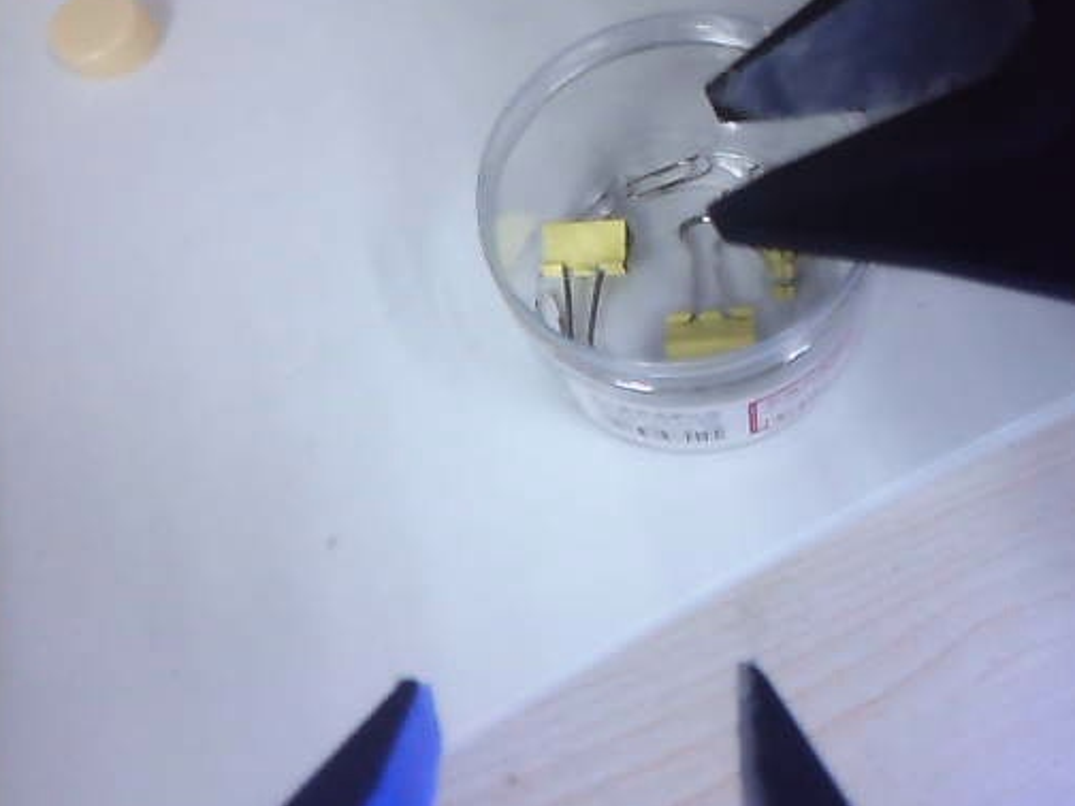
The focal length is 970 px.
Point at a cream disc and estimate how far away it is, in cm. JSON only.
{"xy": [103, 28], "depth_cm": 33.5}
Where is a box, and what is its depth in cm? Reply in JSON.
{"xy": [508, 167], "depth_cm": 24.5}
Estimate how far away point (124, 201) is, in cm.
32.1
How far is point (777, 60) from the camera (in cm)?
20.5
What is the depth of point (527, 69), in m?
0.328
